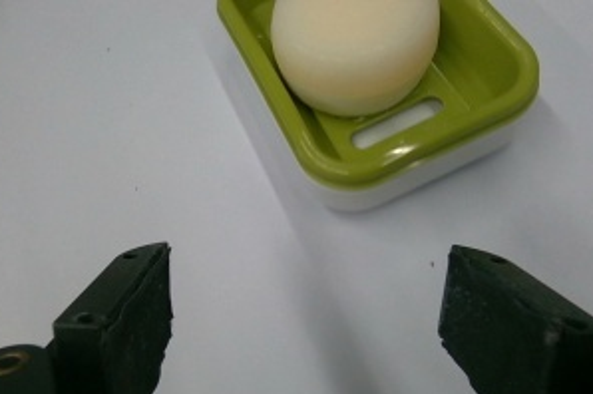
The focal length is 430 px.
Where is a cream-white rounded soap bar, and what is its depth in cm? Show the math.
Position in the image: (353, 44)
Edges: (275, 57), (430, 57)
Size in the image = 430 - 275 = 155 px
Real size ≈ 5.9 cm
Depth = focal length × real size / size in the image = 430 × 5.9 / 155 = 16.4 cm
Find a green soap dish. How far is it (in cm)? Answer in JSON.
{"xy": [369, 158], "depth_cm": 14.9}
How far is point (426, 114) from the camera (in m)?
0.186
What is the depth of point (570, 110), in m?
0.178
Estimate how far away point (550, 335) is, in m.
0.067
